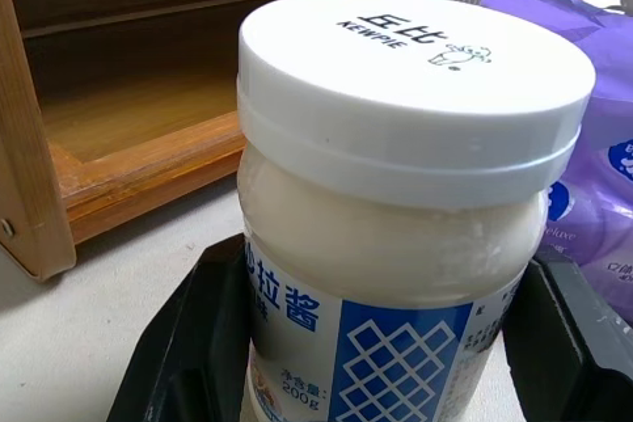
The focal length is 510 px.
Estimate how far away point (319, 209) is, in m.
0.069
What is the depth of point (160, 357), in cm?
7.1
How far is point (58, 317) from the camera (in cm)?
15.6
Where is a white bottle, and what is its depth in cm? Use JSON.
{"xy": [410, 122], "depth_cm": 5.8}
